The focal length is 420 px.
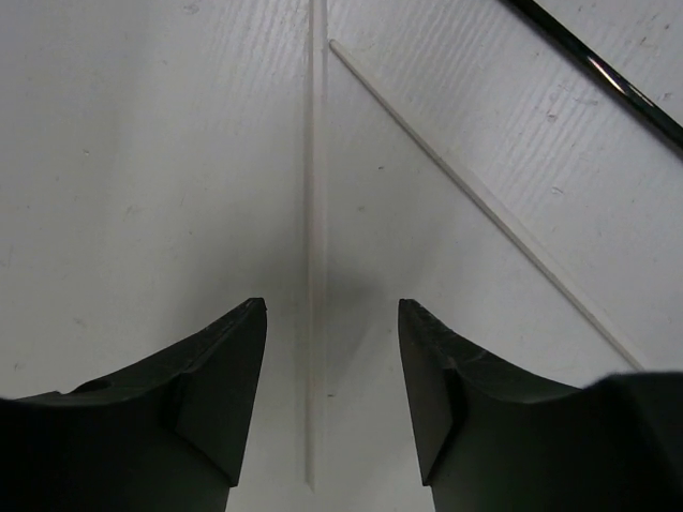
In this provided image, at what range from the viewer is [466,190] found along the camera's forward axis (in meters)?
0.145

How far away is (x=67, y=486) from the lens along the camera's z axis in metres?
0.050

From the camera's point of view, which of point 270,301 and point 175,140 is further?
point 270,301

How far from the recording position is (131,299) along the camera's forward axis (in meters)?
0.155

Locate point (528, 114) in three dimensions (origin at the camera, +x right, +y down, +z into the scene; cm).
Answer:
(6.1, -4.7, 13.7)

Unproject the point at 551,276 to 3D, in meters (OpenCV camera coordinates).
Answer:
(0.081, 0.008, 0.159)

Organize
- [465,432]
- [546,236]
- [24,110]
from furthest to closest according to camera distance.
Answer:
[546,236]
[24,110]
[465,432]

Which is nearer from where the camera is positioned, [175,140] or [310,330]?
[175,140]

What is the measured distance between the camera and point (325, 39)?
12.7 cm

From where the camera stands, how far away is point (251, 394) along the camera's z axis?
0.412 feet

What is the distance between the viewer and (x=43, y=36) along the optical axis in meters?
0.123

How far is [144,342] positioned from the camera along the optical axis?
6.37 inches

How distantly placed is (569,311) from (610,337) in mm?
24

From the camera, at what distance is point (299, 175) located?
14.1 centimetres

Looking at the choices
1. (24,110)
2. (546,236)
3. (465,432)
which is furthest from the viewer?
(546,236)

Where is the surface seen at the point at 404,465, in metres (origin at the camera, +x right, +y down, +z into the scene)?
(0.029, 0.097, 0.192)

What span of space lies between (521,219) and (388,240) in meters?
0.049

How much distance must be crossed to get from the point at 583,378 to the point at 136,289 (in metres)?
0.186

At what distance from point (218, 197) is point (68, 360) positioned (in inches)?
3.61

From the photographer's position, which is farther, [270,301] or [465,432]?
[270,301]

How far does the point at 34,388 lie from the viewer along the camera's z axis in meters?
0.167

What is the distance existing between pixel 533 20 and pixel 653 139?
0.060 meters
